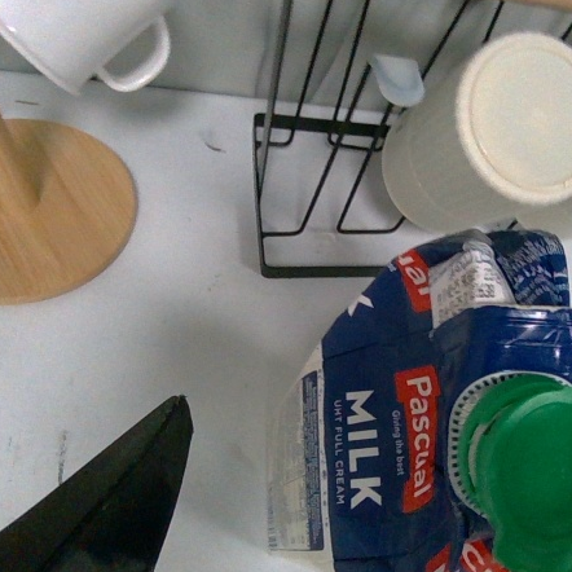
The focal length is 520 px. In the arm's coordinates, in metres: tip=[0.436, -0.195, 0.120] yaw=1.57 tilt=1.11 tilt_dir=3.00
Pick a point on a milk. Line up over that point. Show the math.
Milk: pixel (372, 466)
Where the gripper would land: (308, 478)
Gap right in the picture ~ 0.011 m
Gap up in the picture ~ -0.002 m
Picture right, in the arm's axes = (cos(yaw), sin(yaw)) = (cos(1.57), sin(1.57)) = (0.001, 1.000)
Picture up, in the arm's axes = (-sin(yaw), cos(yaw)) = (-1.000, 0.001)
Move = gap right * picture right + gap up * picture up = 0.011 * (0.001, 1.000) + (-0.002) * (-1.000, 0.001) = (0.002, 0.011) m
Goal = tip + move = (0.436, -0.195) + (0.002, 0.011) = (0.438, -0.184) m
Distance to move = sqrt(0.002**2 + 0.011**2) = 0.011 m
Lined up to begin with (within 0.02 m)? 0.011 < 0.02, so yes
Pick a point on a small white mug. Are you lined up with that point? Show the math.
Small white mug: pixel (67, 18)
Where the gripper would land: (308, 478)
Gap right in the picture ~ -0.109 m
Gap up in the picture ~ 0.159 m
Picture right, in the arm's axes = (cos(yaw), sin(yaw)) = (cos(1.57), sin(1.57)) = (0.001, 1.000)
Picture up, in the arm's axes = (-sin(yaw), cos(yaw)) = (-1.000, 0.001)
Move = gap right * picture right + gap up * picture up = -0.109 * (0.001, 1.000) + 0.159 * (-1.000, 0.001) = (-0.159, -0.109) m
Goal = tip + move = (0.436, -0.195) + (-0.159, -0.109) = (0.277, -0.304) m
Distance to move = sqrt((-0.159)**2 + (-0.109)**2) = 0.193 m
Lined up (within 0.02 m)? 0.193 >= 0.02, so no
